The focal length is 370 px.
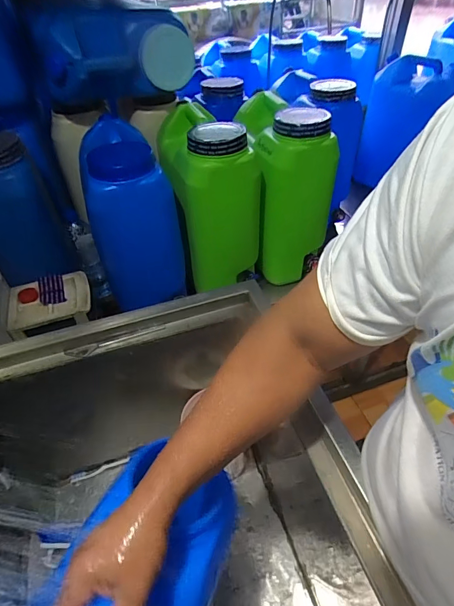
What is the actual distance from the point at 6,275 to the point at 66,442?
1.432 feet

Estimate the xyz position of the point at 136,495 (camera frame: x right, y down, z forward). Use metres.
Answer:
(-0.087, 0.184, 0.357)

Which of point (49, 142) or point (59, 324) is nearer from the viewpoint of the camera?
point (59, 324)

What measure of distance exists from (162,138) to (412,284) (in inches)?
34.16

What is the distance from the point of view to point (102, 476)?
0.87m

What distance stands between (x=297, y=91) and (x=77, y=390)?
1110mm

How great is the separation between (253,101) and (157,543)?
3.246ft

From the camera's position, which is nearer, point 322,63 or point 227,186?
point 227,186

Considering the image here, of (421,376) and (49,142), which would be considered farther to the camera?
(49,142)

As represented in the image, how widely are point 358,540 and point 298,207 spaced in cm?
72.4

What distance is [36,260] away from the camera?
2.842ft

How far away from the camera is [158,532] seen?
0.33 metres

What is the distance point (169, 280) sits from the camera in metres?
0.91

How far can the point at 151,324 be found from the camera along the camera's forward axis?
0.66 m

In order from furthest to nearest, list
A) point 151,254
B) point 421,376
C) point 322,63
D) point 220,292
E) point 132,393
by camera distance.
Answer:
1. point 322,63
2. point 132,393
3. point 151,254
4. point 220,292
5. point 421,376

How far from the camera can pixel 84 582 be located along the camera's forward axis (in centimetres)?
31.2

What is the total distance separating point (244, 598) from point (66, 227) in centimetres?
88.4

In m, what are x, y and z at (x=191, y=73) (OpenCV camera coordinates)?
(-0.105, -0.684, 1.085)

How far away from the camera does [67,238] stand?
3.008 ft

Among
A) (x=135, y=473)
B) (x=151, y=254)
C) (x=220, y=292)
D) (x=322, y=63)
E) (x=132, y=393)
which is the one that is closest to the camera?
(x=135, y=473)

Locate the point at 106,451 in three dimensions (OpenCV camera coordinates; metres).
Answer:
(-0.313, 0.387, 0.971)

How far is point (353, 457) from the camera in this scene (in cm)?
45.8

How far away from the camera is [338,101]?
0.98 meters
